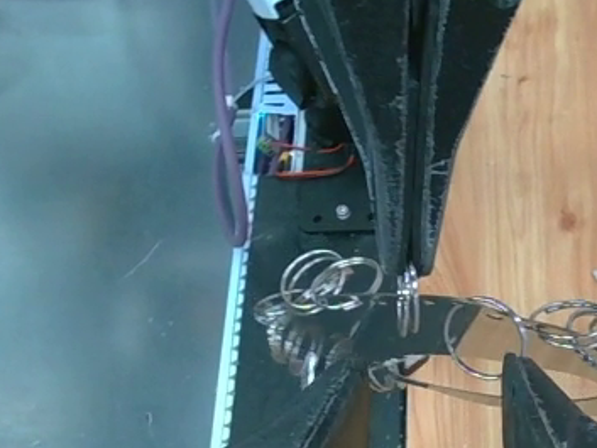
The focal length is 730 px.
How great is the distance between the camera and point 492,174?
1.762ft

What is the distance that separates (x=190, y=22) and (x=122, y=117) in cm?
10.6

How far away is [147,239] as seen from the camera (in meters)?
0.584

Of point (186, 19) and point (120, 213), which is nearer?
point (120, 213)

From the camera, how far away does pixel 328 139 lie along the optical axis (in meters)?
0.558

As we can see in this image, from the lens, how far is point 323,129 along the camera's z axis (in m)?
0.551

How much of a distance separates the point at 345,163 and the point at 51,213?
0.778ft

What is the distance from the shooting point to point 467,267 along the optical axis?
0.508m

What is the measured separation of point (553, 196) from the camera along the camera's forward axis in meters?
0.515

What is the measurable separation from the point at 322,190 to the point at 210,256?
0.096 metres

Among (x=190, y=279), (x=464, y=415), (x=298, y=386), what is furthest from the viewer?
(x=190, y=279)

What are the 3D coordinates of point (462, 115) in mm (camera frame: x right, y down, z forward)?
(34, -23, 151)

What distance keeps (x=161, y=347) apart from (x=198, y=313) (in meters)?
0.035

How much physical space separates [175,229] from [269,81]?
0.147 metres

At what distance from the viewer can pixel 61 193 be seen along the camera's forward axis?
62.5cm

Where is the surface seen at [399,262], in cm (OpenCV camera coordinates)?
(2.5, 1.0, 17.7)

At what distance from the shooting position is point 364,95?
0.148 meters

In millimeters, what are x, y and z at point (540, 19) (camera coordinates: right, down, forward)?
(201, -170, 591)

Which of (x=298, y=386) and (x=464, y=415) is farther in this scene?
(x=298, y=386)

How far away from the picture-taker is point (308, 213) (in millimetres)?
552

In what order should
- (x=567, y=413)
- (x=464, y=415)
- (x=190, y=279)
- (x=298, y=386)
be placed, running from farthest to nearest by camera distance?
1. (x=190, y=279)
2. (x=298, y=386)
3. (x=464, y=415)
4. (x=567, y=413)

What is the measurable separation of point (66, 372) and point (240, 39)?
1.004 ft

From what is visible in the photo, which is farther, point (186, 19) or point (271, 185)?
point (186, 19)
